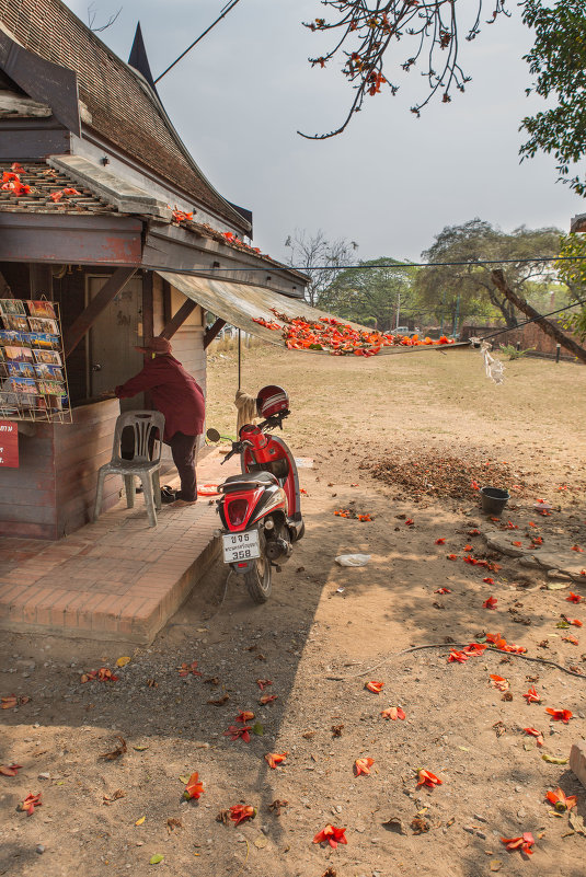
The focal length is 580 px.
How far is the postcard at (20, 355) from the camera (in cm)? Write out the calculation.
Edge pixels: (4, 353), (32, 354)
Actual span ≈ 21.8 cm
Apparent span = √((32 − 4)² + (354 − 353)²) = 28 px
Distance = focal length × actual span ÷ apparent span = 580 × 21.8 ÷ 28 = 451.6 cm
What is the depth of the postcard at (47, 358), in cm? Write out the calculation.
Edge pixels: (33, 355), (61, 359)
Actual span ≈ 22.2 cm
Apparent span = √((61 − 33)² + (359 − 355)²) = 28 px
Distance = focal length × actual span ÷ apparent span = 580 × 22.2 ÷ 28 = 459.9 cm
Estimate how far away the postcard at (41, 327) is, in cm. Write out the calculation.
Edge pixels: (28, 323), (58, 327)
Actual span ≈ 23.3 cm
Apparent span = √((58 − 28)² + (327 − 323)²) = 30 px
Distance = focal length × actual span ÷ apparent span = 580 × 23.3 ÷ 30 = 450.5 cm
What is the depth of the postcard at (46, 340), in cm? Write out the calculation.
Edge pixels: (30, 340), (60, 342)
Actual span ≈ 23.7 cm
Apparent span = √((60 − 30)² + (342 − 340)²) = 30 px
Distance = focal length × actual span ÷ apparent span = 580 × 23.7 ÷ 30 = 458.2 cm
